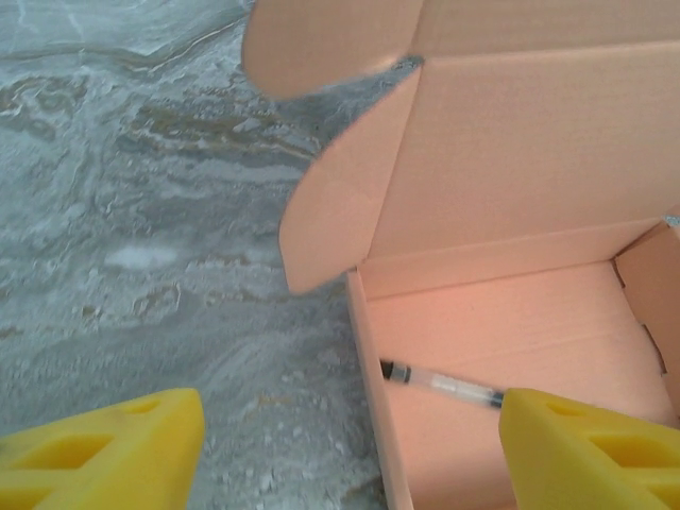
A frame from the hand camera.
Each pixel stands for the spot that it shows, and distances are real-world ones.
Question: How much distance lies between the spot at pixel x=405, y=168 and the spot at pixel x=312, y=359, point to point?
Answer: roughly 112 mm

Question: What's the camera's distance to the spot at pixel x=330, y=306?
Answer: roughly 205 mm

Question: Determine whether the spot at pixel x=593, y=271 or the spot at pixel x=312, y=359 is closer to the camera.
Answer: the spot at pixel x=312, y=359

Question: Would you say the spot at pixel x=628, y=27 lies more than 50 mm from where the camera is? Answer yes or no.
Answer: yes

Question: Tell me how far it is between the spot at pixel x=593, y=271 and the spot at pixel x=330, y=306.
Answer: roughly 145 mm

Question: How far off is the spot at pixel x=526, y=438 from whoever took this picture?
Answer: roughly 81 mm

